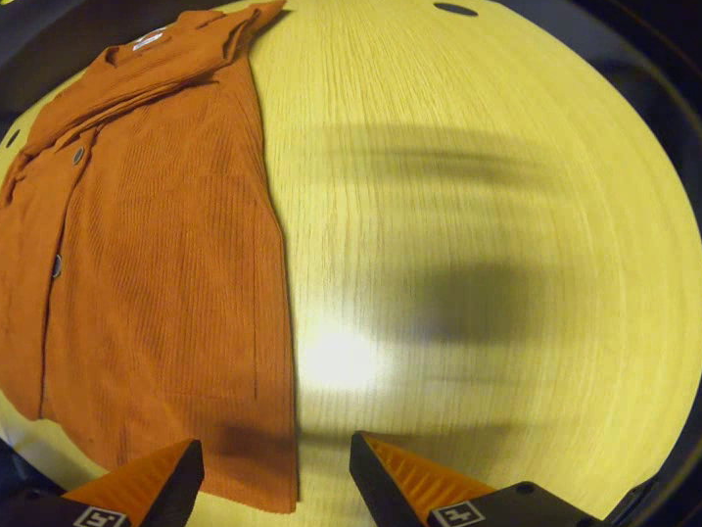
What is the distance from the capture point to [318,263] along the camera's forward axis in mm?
157

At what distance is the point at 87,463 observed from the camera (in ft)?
0.402

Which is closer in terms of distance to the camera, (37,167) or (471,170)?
(471,170)

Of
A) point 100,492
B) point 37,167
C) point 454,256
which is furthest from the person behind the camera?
point 37,167

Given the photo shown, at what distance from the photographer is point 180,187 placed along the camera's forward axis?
0.173 m

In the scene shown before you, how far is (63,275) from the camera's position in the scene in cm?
16.0

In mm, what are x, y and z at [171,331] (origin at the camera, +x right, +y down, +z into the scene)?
(-93, 39, 141)

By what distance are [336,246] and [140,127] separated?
8.27 inches

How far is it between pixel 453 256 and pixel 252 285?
10.2 centimetres

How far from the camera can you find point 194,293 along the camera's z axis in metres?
0.150

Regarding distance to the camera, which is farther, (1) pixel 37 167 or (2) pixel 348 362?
(1) pixel 37 167

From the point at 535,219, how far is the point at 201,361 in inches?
7.88

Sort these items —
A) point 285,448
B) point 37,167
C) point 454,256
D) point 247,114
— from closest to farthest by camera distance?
point 285,448, point 454,256, point 247,114, point 37,167

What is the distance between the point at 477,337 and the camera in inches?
5.52

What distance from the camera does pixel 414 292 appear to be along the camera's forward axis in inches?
5.87

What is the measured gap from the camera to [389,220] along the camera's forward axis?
161mm

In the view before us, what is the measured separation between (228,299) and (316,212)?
7.0 centimetres

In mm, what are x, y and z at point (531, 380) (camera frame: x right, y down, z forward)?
(96, 61, 131)

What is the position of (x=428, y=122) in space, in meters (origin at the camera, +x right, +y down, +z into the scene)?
(0.054, -0.101, 0.179)

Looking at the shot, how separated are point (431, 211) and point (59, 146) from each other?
37.9 centimetres

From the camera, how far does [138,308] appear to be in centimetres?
14.6

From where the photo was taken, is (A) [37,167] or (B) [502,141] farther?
(A) [37,167]

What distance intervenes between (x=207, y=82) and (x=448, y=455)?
0.339 m
